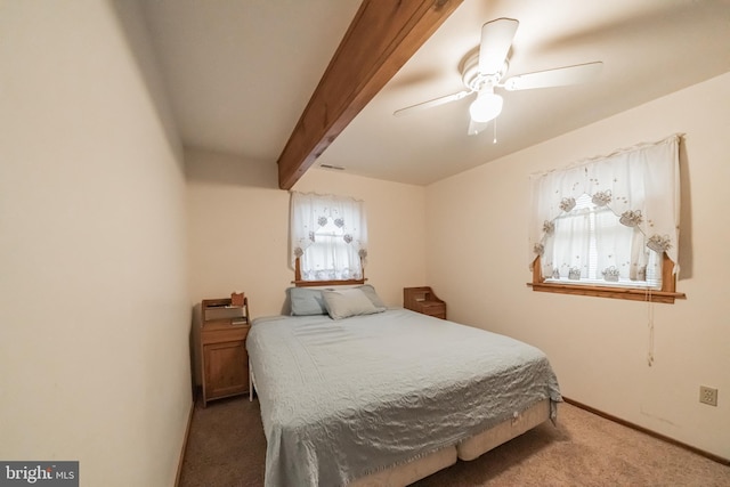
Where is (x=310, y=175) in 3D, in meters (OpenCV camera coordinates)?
(-0.65, -0.83, 3.07)

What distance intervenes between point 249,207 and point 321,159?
3.10ft

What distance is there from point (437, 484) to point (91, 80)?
222 cm

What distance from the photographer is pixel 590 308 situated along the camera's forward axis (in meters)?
2.11

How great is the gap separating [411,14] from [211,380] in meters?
2.82

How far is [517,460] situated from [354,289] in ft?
6.55

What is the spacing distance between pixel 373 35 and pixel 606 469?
264 cm

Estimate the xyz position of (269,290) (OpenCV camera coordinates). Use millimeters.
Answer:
(-1061, 521, 2836)

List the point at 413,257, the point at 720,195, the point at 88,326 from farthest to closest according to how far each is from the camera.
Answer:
1. the point at 413,257
2. the point at 720,195
3. the point at 88,326

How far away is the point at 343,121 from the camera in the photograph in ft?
4.72

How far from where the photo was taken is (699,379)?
163 centimetres

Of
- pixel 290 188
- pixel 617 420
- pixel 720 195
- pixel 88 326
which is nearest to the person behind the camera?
pixel 88 326

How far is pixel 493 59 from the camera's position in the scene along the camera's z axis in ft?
3.85

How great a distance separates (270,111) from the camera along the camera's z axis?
6.17ft

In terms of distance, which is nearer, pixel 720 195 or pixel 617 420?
pixel 720 195

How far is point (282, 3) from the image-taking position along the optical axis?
108 cm

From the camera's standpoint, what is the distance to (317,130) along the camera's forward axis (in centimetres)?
167

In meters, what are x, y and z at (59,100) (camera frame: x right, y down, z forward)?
(-0.63, -0.29, 0.52)

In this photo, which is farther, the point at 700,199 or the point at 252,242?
the point at 252,242

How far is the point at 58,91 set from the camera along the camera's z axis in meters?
0.52

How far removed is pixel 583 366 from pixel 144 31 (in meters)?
3.60

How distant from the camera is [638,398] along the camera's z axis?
1872mm
